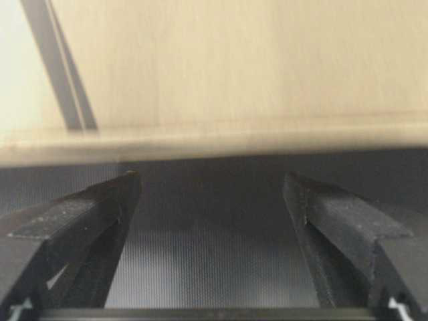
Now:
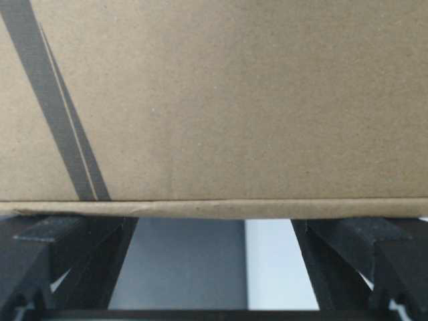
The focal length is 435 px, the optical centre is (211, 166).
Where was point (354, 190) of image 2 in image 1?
moved
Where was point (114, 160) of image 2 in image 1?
moved
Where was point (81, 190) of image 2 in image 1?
moved
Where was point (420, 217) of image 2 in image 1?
moved
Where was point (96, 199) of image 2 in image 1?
moved
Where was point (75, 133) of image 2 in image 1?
moved
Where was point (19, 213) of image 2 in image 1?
moved
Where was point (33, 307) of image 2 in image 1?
on the gripper
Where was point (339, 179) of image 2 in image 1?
moved
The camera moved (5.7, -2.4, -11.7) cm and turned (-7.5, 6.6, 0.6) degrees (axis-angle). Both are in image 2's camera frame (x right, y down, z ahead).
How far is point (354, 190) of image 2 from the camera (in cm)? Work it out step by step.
Match in image 1: it moved, so can't triangulate
Depth by eye ~ 9.5 cm
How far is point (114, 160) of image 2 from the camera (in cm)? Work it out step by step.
Match in image 1: it moved, so can't triangulate
Depth by eye ~ 9.4 cm
